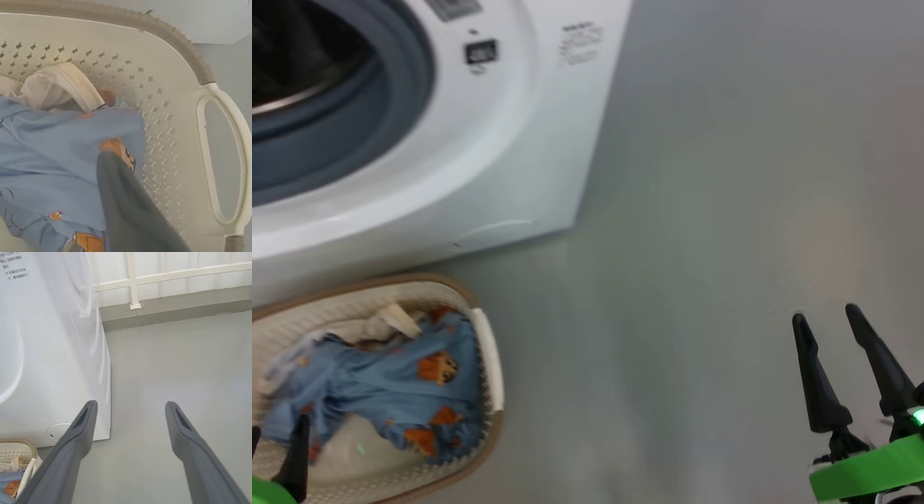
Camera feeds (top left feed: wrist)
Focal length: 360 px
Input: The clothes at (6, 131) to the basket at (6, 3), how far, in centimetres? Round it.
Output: 9 centimetres
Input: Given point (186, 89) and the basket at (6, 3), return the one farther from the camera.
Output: Point (186, 89)
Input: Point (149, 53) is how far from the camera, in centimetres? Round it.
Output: 30 centimetres
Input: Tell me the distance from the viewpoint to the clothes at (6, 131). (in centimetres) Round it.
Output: 25 centimetres
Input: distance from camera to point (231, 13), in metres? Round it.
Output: 0.39 metres
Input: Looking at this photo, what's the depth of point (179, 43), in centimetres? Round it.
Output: 29 centimetres
